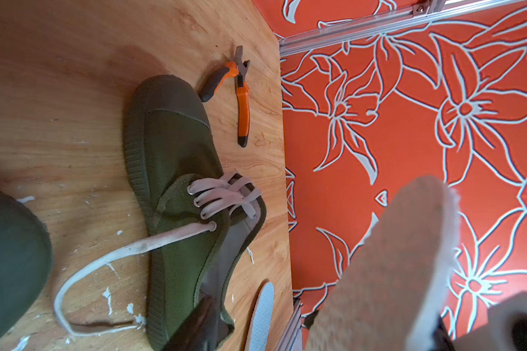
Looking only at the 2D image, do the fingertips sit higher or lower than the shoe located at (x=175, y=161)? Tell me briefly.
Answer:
In the 2D image, the fingertips appear lower than the shoe located at (x=175, y=161).
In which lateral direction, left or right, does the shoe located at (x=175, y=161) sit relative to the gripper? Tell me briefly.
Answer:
left
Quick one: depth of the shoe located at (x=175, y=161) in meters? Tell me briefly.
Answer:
The shoe located at (x=175, y=161) sits about 0.204m away.
